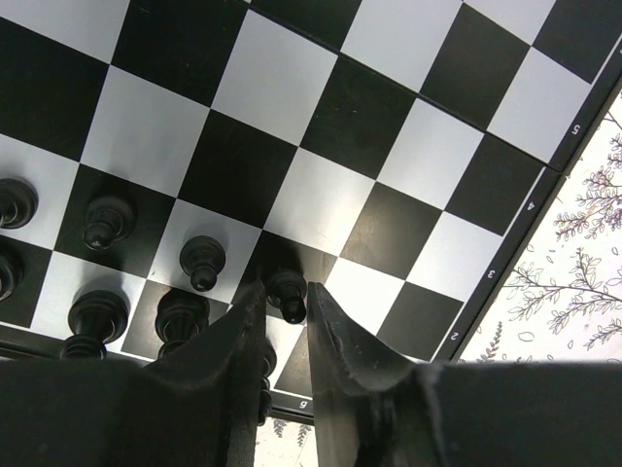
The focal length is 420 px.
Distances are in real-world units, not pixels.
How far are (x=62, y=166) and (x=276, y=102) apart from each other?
71mm

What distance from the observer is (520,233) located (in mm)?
179

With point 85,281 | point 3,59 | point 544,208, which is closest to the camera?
point 3,59

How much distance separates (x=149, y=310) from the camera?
0.150 metres

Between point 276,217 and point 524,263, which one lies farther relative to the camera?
point 524,263

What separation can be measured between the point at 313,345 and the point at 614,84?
152mm

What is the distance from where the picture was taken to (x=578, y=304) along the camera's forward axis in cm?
22.3

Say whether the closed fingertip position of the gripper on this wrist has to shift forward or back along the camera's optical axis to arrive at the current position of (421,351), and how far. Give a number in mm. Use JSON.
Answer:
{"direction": "forward", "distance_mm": 38}

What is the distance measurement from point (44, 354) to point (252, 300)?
8.9 cm

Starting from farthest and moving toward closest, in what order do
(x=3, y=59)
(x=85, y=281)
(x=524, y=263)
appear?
(x=524, y=263) > (x=85, y=281) > (x=3, y=59)

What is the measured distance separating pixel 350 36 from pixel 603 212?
15.5cm

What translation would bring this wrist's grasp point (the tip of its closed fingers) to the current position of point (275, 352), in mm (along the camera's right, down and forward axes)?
(-6, 28, 19)

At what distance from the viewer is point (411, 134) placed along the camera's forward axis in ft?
0.500

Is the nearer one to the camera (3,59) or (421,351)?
(3,59)

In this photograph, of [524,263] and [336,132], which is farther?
[524,263]

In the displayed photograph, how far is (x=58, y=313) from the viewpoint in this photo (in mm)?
143

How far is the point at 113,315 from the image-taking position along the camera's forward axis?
13.9 cm

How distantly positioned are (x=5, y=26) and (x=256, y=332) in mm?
110

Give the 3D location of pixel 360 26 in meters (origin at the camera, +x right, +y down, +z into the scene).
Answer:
(0.016, -0.066, 0.136)

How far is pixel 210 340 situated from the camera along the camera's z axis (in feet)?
0.292

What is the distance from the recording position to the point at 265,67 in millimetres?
133

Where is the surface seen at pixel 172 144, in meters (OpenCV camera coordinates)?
(-0.045, -0.029, 0.134)

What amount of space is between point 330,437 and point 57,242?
0.111m

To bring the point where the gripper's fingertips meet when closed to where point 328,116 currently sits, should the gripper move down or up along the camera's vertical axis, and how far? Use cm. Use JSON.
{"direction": "up", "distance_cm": 6.0}

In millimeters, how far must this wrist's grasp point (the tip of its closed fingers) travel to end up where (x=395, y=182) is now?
56

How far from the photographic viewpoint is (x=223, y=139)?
137 mm

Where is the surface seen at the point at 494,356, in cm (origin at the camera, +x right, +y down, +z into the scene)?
(9.5, 6.4, 22.2)
